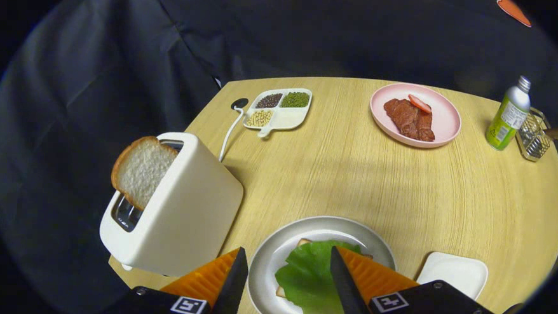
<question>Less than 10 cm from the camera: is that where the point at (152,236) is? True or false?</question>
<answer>False.</answer>
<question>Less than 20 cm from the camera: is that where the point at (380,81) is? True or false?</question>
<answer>False.</answer>
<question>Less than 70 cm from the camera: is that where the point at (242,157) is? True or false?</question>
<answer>True.</answer>
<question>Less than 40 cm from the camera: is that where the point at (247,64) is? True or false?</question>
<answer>False.</answer>
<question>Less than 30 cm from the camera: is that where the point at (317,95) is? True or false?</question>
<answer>False.</answer>
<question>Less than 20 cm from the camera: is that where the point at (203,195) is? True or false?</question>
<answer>False.</answer>
